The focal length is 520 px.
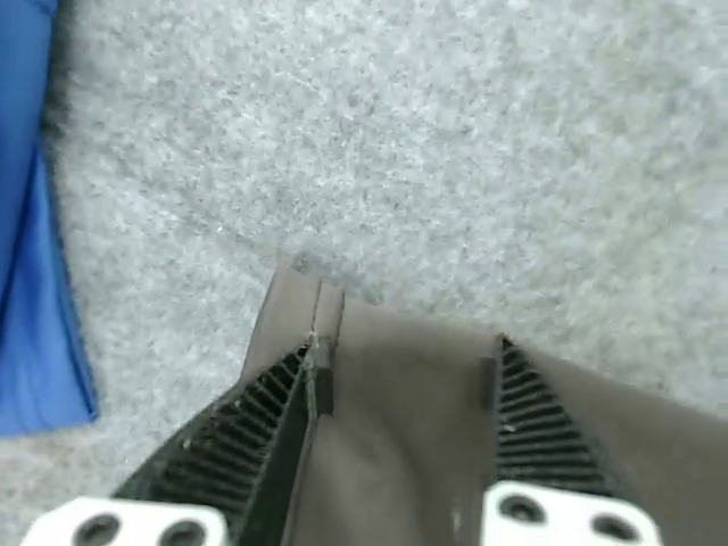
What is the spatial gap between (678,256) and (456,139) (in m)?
0.074

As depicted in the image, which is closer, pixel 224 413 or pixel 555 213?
pixel 224 413

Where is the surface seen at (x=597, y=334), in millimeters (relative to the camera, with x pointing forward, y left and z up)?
(152, -72, -20)

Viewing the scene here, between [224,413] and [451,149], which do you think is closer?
[224,413]

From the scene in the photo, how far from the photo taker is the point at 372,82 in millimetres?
140

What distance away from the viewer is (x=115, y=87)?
0.445ft

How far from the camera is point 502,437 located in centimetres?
9.3

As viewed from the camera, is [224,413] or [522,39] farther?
[522,39]

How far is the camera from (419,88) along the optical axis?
14.1 cm

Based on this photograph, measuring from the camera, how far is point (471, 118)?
5.61 inches

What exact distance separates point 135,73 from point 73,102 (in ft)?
0.059

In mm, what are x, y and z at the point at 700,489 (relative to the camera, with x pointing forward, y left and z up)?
(150, -102, -65)

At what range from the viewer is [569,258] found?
0.488ft

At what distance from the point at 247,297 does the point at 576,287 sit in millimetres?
94

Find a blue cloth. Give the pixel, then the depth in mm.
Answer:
(34, 229), 132 mm

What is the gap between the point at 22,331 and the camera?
0.136m

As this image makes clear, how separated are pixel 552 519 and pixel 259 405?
0.183ft

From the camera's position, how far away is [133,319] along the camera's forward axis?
0.144 metres
